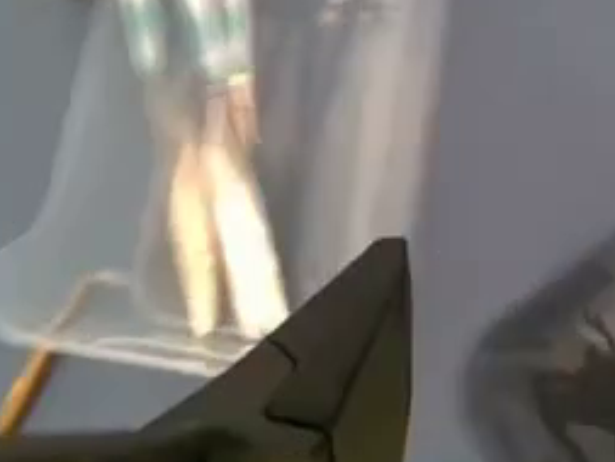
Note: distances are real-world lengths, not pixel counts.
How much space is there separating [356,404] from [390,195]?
0.863ft

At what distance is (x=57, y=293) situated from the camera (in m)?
0.386

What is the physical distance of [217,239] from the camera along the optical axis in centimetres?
35.8

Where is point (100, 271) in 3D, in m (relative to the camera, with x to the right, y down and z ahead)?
(-0.091, 0.017, 0.380)

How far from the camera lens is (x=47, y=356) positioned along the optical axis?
1.253 ft

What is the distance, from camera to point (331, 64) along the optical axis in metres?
0.353

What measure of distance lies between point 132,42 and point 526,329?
234 millimetres

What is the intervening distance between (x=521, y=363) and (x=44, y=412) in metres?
0.213

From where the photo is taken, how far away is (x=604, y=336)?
290 mm

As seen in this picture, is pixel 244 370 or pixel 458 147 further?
pixel 458 147

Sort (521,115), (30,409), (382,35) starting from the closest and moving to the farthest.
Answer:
1. (521,115)
2. (382,35)
3. (30,409)

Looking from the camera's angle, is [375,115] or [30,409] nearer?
[375,115]

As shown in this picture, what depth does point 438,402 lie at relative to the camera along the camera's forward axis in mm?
312

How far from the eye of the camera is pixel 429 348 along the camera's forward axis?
31.6cm

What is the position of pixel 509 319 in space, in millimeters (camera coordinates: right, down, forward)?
(80, 35, 305)

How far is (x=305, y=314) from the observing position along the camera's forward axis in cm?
8.3

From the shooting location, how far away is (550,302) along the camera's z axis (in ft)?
0.984

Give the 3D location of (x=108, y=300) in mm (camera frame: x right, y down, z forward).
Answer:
(-86, 30, 376)

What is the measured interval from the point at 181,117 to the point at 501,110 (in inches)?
5.52

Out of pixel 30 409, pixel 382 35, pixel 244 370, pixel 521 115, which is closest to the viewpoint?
pixel 244 370

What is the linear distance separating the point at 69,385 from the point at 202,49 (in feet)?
0.536

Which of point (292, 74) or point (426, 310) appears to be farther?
point (292, 74)
